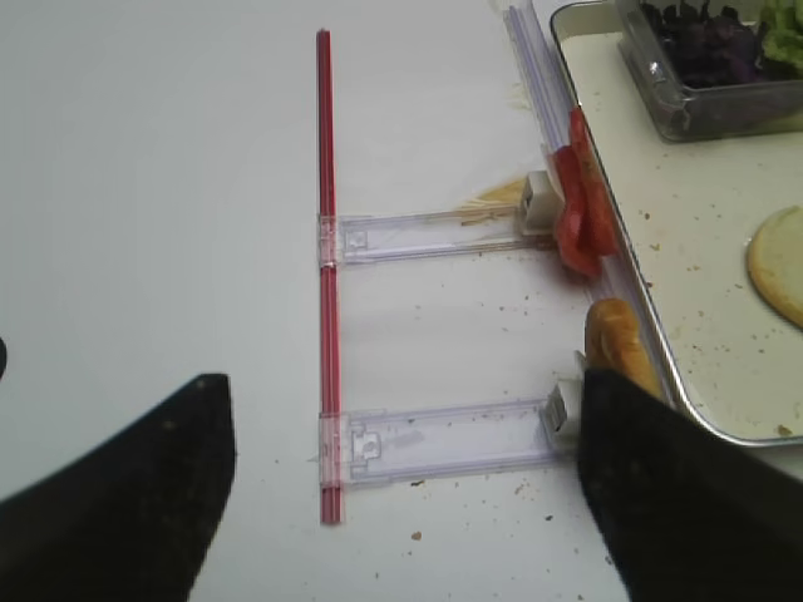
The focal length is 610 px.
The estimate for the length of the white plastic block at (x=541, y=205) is 1.6 inches.
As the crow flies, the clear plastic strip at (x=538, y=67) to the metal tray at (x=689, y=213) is 6.8 inches.
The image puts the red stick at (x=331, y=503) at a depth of 12.4 inches.
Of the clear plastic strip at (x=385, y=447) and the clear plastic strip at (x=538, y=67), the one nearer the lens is the clear plastic strip at (x=385, y=447).
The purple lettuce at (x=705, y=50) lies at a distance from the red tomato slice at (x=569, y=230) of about 8.0 inches.
